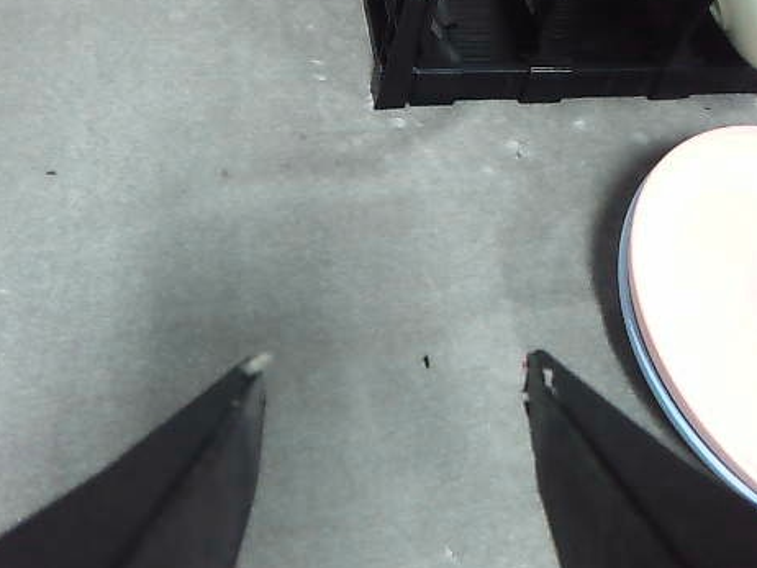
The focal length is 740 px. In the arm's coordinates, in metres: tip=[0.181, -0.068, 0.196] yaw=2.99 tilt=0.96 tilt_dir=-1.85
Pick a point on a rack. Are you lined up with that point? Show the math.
Rack: pixel (518, 20)
Spot straight below the gripper: (313, 552)
Offset right in the picture ≈ 0.092 m
Offset up in the picture ≈ 0.262 m
Picture right, in the arm's axes = (cos(yaw), sin(yaw)) = (cos(2.99), sin(2.99)) = (-0.989, 0.151)
Picture up, in the arm's axes = (-sin(yaw), cos(yaw)) = (-0.151, -0.989)
Move = offset right × picture right + offset up × picture up = 0.092 × (-0.989, 0.151) + 0.262 × (-0.151, -0.989) = (-0.131, -0.245) m
Goal = tip + move = (0.181, -0.068) + (-0.131, -0.245) = (0.050, -0.313) m
Distance to move = √((-0.131)² + (-0.245)²) = 0.278 m
Lined up (within 0.02 m)? 0.278 ≥ 0.02, so no
